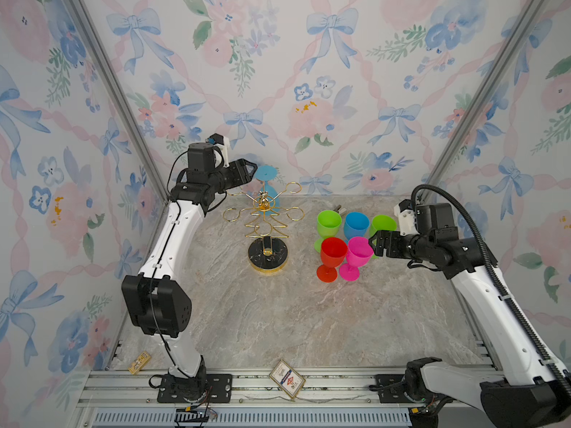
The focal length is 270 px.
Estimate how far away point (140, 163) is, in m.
1.072
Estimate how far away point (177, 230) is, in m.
0.531
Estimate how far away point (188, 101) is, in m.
0.934
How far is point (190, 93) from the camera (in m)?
0.906
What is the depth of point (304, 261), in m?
1.027
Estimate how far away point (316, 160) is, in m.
1.125
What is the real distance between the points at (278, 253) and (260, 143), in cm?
43.8
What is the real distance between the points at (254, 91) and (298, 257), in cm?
61.0
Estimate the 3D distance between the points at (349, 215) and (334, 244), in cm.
14.4
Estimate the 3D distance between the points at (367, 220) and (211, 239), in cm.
60.2
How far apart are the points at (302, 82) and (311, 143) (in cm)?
23.7
